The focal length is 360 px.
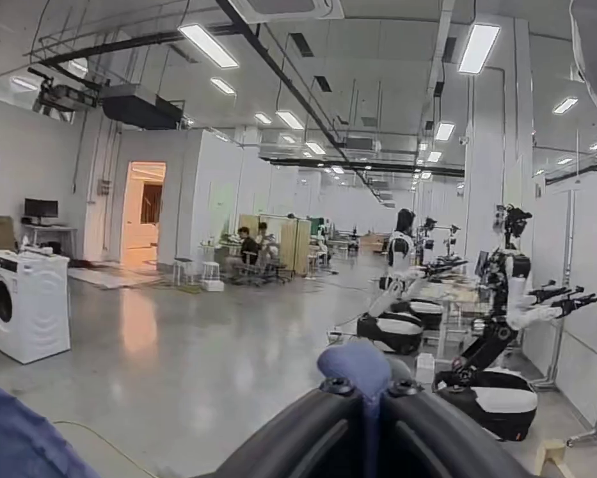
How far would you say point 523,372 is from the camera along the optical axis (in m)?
2.948

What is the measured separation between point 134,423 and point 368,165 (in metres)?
6.641

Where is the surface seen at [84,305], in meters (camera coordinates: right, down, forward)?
(-2.893, 0.903, 4.374)

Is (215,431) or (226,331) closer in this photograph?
(215,431)

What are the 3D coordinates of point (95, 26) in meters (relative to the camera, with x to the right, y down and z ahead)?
(-4.216, -3.985, 5.764)

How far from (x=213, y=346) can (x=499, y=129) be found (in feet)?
17.206

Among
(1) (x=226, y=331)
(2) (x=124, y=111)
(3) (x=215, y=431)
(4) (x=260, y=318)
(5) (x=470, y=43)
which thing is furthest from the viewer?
(2) (x=124, y=111)

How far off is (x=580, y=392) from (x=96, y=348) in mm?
4161

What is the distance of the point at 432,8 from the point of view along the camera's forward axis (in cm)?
507.9

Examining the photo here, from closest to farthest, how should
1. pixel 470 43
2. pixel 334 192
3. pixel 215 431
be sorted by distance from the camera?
pixel 215 431 < pixel 470 43 < pixel 334 192

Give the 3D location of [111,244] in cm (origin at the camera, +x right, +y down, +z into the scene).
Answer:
(-402.1, 17.0, 723.8)

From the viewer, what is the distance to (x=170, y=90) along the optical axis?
276.91 inches

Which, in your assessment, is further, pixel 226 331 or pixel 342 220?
pixel 342 220

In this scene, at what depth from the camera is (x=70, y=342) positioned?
294.8cm

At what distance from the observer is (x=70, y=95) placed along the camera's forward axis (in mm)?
6233

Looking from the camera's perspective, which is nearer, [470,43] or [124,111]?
[470,43]

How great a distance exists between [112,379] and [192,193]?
4661 mm

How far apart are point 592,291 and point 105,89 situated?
7.842 m

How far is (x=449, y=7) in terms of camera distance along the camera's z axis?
12.301 ft

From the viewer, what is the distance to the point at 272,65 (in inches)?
201.71

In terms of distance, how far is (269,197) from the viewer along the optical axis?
7.899 metres

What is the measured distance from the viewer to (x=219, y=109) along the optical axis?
756.2cm

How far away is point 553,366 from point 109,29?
8573 millimetres
